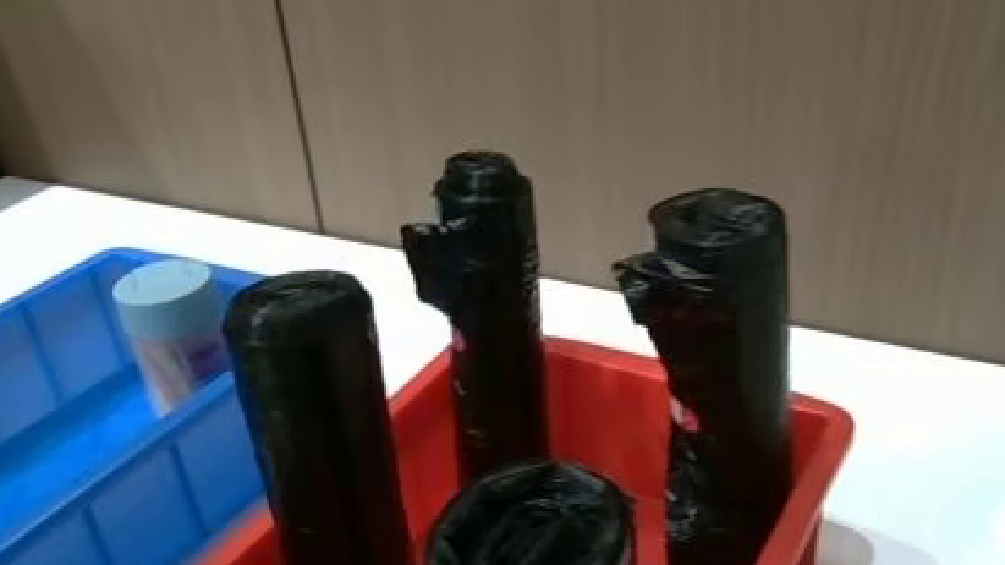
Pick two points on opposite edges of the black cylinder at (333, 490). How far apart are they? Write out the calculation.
True span ≈ 4.1 cm
Edge pixels: (270, 502), (398, 479)
Span in pixels = √((398 - 270)² + (502 - 479)²) = 130 px
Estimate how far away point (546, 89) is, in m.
0.573
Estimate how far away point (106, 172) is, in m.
0.817
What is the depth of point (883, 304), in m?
0.537
